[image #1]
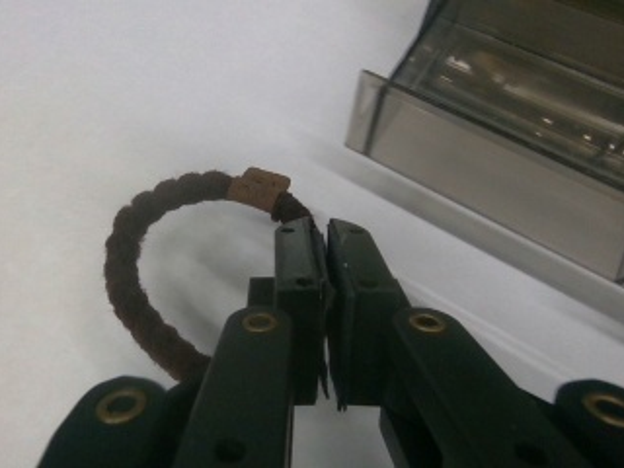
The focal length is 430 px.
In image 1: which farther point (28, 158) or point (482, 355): Point (28, 158).
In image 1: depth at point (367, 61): 191 millimetres.
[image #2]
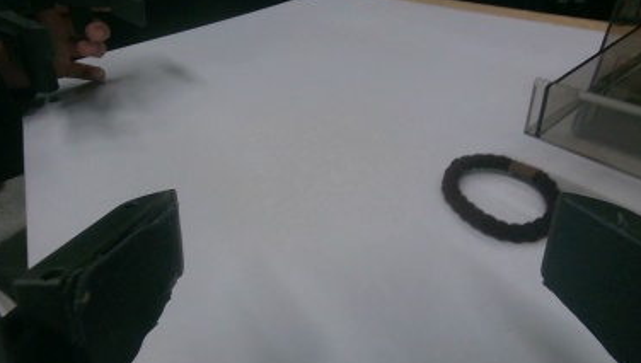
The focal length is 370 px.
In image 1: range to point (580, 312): 145 millimetres.
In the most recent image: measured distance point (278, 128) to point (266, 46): 204 millimetres.
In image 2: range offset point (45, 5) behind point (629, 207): 145 millimetres.
